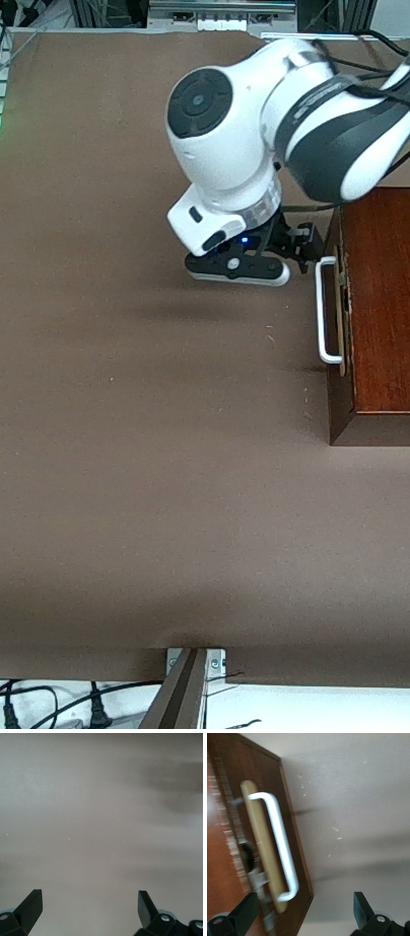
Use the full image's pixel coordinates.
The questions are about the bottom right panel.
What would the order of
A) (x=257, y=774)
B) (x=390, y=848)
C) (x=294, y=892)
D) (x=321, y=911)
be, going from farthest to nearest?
(x=321, y=911), (x=390, y=848), (x=257, y=774), (x=294, y=892)

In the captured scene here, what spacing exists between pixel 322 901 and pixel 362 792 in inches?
11.06

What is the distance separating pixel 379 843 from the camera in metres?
0.348

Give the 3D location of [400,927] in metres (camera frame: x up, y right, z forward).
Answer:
(-0.060, 0.059, 0.101)

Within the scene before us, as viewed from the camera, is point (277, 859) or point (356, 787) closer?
point (277, 859)

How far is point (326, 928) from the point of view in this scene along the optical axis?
1.400 ft

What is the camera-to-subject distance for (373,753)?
31.8cm

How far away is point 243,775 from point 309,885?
0.943 feet

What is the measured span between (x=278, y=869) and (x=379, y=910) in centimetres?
27.8

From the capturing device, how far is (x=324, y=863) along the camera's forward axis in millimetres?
393

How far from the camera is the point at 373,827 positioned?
345 mm

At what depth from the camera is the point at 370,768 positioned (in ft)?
1.063

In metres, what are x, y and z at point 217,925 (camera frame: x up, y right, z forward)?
(-0.057, -0.057, 0.104)

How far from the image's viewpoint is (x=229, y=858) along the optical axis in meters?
0.197

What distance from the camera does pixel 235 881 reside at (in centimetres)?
20.1

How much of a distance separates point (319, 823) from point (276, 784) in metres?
0.126

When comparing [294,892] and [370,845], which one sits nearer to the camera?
[294,892]

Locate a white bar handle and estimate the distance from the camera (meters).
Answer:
(281, 847), 0.232 meters
